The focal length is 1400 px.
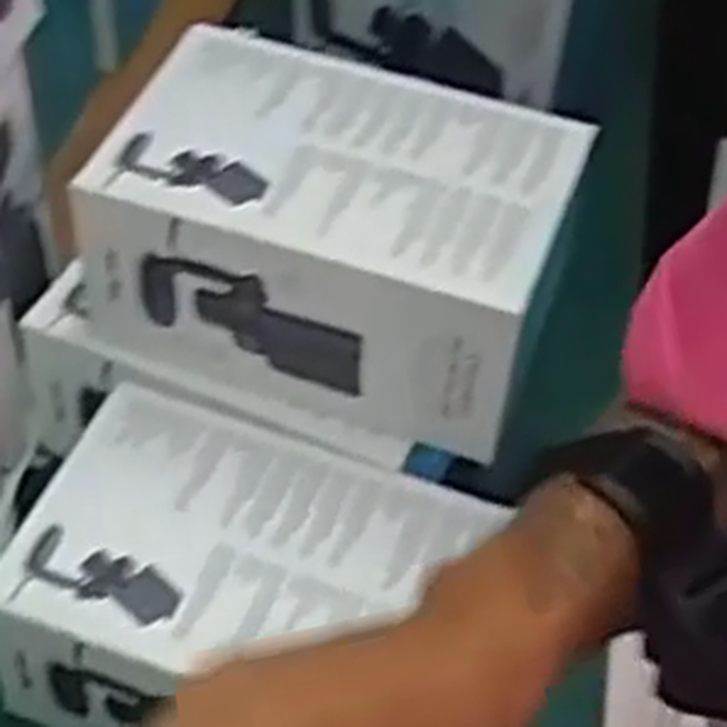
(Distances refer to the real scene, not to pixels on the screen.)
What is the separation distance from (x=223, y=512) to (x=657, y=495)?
302mm

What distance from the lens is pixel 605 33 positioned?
1.069m

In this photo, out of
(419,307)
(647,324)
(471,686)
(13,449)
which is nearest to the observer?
(471,686)

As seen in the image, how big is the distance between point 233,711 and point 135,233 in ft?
1.235

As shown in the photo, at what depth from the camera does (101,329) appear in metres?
0.753

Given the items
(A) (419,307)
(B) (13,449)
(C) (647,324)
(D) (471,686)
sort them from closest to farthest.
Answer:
(D) (471,686)
(C) (647,324)
(A) (419,307)
(B) (13,449)

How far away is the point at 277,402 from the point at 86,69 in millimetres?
425

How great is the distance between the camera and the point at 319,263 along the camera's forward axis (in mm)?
662

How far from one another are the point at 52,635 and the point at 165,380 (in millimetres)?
159

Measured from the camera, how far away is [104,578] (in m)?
0.668

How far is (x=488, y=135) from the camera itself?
712 millimetres

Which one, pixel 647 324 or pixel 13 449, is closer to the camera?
pixel 647 324

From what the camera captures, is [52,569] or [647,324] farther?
[52,569]

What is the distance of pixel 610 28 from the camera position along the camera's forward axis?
108.0 centimetres

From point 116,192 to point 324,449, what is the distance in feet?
0.567

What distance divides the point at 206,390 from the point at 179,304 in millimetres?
55

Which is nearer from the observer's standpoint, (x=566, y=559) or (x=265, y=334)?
(x=566, y=559)

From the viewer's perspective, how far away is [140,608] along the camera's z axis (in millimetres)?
657

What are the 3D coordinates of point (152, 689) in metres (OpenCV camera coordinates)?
(-0.098, 0.151, 0.648)

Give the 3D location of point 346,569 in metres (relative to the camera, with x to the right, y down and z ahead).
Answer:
(-0.009, 0.100, 0.682)

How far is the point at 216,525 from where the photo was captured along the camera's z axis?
0.693 m

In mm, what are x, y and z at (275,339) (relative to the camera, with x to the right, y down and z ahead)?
(-45, -12, 711)

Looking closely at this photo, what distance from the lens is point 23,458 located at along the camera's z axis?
0.824 m
